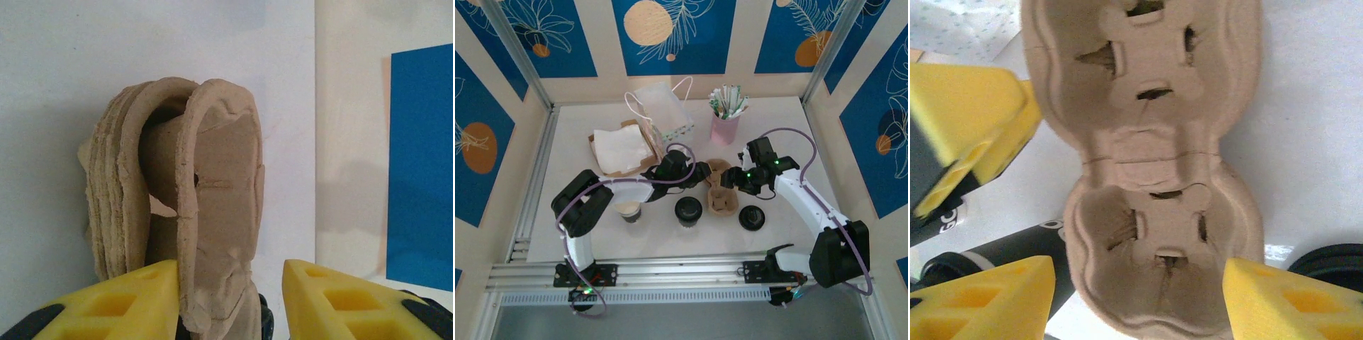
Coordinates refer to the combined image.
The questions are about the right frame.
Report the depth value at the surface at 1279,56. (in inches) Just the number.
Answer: 6.2
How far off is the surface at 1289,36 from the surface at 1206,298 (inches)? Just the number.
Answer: 6.0
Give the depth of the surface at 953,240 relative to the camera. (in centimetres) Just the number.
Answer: 37.6
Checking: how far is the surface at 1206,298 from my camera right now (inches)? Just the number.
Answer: 6.0
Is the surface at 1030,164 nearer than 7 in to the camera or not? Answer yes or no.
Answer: no
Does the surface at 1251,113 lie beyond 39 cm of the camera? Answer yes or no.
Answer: no
